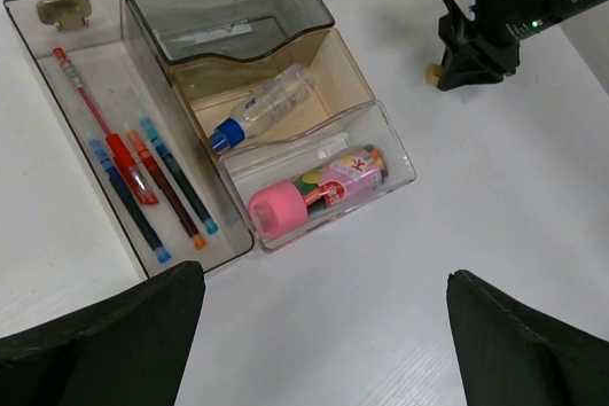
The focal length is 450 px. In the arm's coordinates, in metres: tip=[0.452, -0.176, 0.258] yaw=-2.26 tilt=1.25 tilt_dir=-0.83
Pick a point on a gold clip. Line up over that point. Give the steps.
Gold clip: at (63, 12)
Where the gripper would land: (214, 338)
Offset right in the image ≈ -0.144 m
Offset up in the image ≈ 0.228 m
Image right, in the arm's axes = (cos(yaw), sin(yaw)) = (cos(-2.26), sin(-2.26)) = (-0.636, -0.772)
Image up, in the arm's axes = (-sin(yaw), cos(yaw)) = (0.772, -0.636)
Move = offset right × image right + offset up × image up = -0.144 × (-0.636, -0.772) + 0.228 × (0.772, -0.636) = (0.268, -0.034) m
Target = tip + move = (0.452, -0.176) + (0.268, -0.034) = (0.720, -0.210) m
Length of the move = √(0.268² + (-0.034)²) = 0.270 m
Lined up to begin with (within 0.02 m)? 0.270 ≥ 0.02, so no
